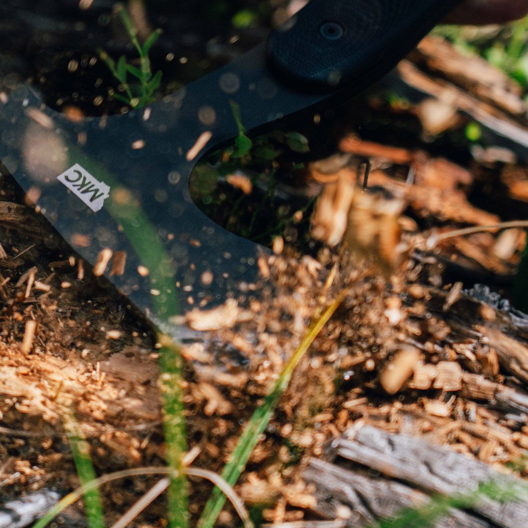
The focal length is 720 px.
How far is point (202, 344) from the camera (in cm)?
23.0
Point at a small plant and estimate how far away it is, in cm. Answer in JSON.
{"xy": [137, 72], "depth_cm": 26.7}
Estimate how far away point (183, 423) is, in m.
0.229
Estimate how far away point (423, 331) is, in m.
0.253
